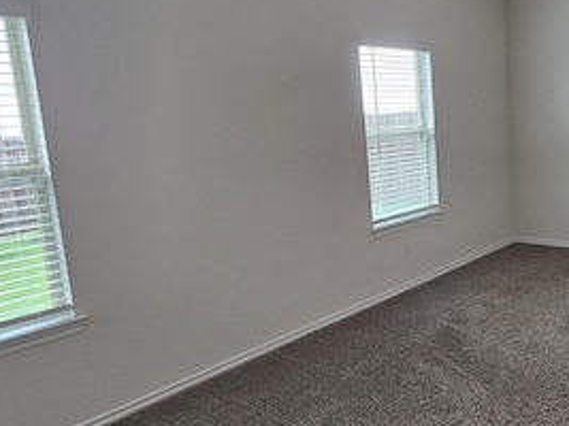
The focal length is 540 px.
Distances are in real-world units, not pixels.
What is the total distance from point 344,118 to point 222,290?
1313mm

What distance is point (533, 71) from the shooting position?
4.61 meters

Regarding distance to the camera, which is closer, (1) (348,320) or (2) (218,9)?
(2) (218,9)

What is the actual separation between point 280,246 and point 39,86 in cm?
142

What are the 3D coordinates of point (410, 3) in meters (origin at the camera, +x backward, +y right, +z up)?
(-3.83, 0.92, 1.54)

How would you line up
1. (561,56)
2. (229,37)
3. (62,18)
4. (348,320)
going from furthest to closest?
(561,56) → (348,320) → (229,37) → (62,18)

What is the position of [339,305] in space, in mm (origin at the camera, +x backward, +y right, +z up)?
(-3605, 388, -610)

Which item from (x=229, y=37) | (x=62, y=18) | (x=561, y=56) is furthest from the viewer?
(x=561, y=56)

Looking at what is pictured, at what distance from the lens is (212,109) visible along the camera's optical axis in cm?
292

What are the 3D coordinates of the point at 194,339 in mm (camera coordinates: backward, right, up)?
(-2991, -417, -647)

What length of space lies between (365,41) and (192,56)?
1.25m

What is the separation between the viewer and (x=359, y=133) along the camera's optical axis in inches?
142

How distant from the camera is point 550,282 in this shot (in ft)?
12.3

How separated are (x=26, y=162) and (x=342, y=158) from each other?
5.62 feet

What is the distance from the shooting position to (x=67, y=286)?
263 centimetres

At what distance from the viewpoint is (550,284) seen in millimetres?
3704

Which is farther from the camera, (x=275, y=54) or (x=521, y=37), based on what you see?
(x=521, y=37)

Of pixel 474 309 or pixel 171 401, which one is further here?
pixel 474 309

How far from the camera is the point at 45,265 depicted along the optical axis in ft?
8.52

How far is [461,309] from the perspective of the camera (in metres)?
3.45

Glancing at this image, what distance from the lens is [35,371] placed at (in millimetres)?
2559

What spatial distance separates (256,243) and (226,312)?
40 centimetres

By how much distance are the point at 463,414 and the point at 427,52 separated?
9.11ft
